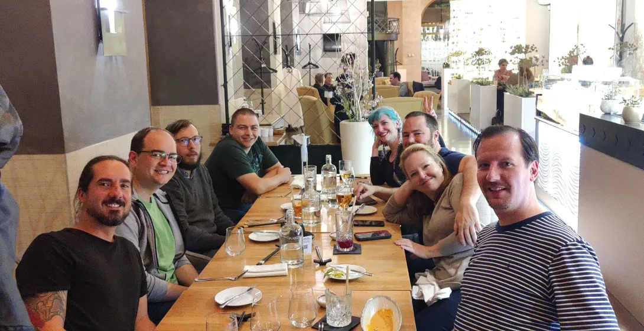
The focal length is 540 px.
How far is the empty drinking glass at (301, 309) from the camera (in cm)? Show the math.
Opposite edges: (302, 285), (302, 328)
Real span parallel to the image plane ≈ 12.7 cm
Span in pixels = 328 − 285 = 43 px
Depth = focal length × real span ÷ span in pixels = 540 × 12.7 ÷ 43 = 159.5 cm
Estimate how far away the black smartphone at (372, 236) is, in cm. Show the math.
Opposite edges: (354, 237), (391, 233)
Real span parallel to the image plane ≈ 17.3 cm
Span in pixels = √((391 − 354)² + (237 − 233)²) = 37 px
Depth = focal length × real span ÷ span in pixels = 540 × 17.3 ÷ 37 = 252.5 cm
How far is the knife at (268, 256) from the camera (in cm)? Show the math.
Opposite edges: (257, 265), (280, 247)
Real span parallel to the image plane ≈ 12.2 cm
Span in pixels = √((280 − 257)² + (265 − 247)²) = 29 px
Depth = focal length × real span ÷ span in pixels = 540 × 12.2 ÷ 29 = 227.2 cm
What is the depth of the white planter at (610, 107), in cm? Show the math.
Opposite edges: (599, 106), (618, 106)
Real span parallel to the image plane ≈ 14.4 cm
Span in pixels = 618 − 599 = 19 px
Depth = focal length × real span ÷ span in pixels = 540 × 14.4 ÷ 19 = 409.3 cm
